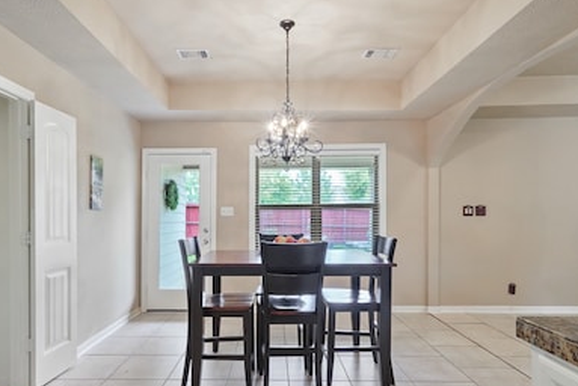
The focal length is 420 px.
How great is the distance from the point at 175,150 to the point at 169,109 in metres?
0.62

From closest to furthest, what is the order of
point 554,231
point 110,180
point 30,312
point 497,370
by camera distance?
point 30,312, point 497,370, point 110,180, point 554,231

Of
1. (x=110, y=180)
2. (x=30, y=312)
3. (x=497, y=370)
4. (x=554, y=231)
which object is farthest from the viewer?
(x=554, y=231)

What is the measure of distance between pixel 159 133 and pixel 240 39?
6.75 ft

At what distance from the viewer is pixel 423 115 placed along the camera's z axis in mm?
4927

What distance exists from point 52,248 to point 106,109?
1.71 m

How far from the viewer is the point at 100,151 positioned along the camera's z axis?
12.8 feet

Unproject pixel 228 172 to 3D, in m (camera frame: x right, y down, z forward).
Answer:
(-0.74, -0.23, 5.05)

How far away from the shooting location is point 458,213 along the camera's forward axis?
16.6ft

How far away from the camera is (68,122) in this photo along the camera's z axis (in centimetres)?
311

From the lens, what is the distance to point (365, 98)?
15.3ft

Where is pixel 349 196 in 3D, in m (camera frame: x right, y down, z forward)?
(0.73, 0.06, 5.14)

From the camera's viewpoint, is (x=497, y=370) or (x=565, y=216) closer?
(x=497, y=370)

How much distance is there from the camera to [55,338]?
113 inches

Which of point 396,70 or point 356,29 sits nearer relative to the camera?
point 356,29

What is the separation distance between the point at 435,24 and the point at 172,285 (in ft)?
12.8

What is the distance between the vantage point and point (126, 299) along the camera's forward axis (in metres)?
4.49

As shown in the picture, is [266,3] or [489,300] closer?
[266,3]

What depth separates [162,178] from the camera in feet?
16.6

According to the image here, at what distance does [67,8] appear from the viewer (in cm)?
234

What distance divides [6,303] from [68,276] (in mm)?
421

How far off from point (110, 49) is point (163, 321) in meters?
2.90

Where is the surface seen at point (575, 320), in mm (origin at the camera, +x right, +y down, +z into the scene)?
(822, 370, 1214)
